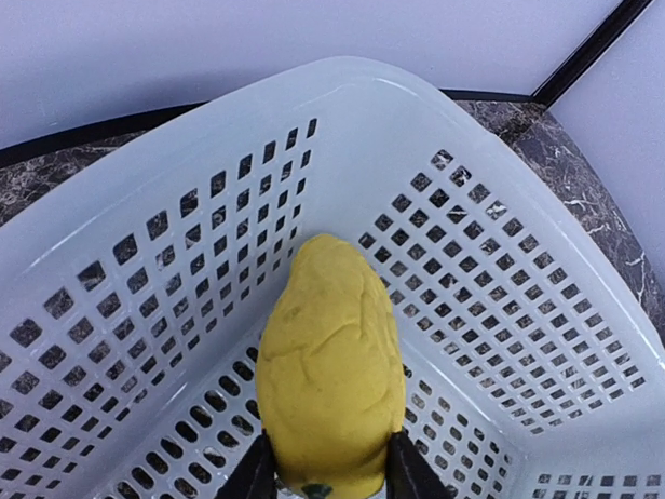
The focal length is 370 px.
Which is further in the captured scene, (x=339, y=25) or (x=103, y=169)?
(x=339, y=25)

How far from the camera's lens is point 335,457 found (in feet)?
0.260

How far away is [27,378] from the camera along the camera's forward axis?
67 millimetres

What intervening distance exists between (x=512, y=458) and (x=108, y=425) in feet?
0.720

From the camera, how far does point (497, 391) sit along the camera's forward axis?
188mm

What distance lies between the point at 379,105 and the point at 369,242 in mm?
70

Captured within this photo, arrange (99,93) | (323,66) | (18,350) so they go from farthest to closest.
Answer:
(99,93) → (323,66) → (18,350)

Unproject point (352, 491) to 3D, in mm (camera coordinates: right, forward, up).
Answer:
(6, 81, -62)

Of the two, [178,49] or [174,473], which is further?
[178,49]

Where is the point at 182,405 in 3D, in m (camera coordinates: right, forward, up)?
(-0.063, 0.140, -0.066)

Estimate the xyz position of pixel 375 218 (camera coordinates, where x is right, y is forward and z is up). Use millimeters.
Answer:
(19, 168, 14)

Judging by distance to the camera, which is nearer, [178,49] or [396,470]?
[396,470]

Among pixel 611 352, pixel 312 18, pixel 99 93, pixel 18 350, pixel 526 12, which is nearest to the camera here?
pixel 18 350

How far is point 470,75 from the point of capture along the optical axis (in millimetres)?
409

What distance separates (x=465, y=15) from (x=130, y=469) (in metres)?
0.429

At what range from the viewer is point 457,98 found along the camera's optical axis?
0.386 meters

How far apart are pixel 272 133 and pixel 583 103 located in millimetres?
670

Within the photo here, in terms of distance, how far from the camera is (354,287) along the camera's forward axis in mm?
107

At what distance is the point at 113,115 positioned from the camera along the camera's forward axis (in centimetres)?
21.4

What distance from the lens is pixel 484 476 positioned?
0.176m

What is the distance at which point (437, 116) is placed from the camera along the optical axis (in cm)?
13.5

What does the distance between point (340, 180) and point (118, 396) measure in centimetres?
12.1

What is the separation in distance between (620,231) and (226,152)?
0.556 meters
